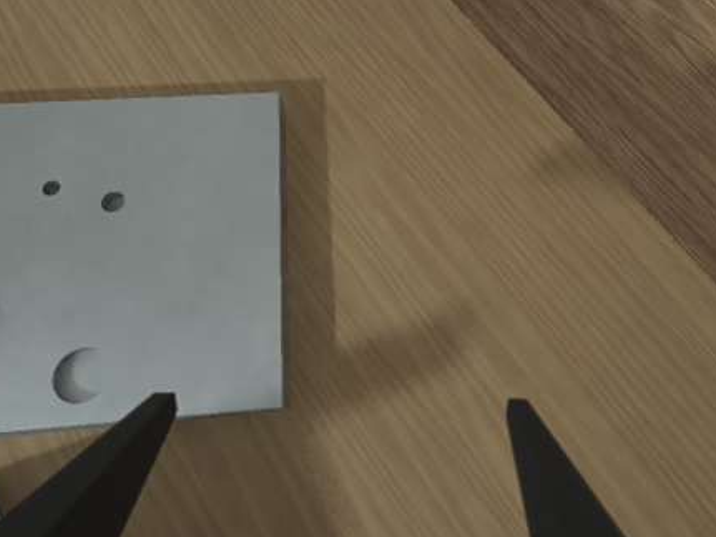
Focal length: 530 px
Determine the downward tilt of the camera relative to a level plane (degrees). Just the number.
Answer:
72
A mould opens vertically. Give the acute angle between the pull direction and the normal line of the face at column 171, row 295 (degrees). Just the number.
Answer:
0
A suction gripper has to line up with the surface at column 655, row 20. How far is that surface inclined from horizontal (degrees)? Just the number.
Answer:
90
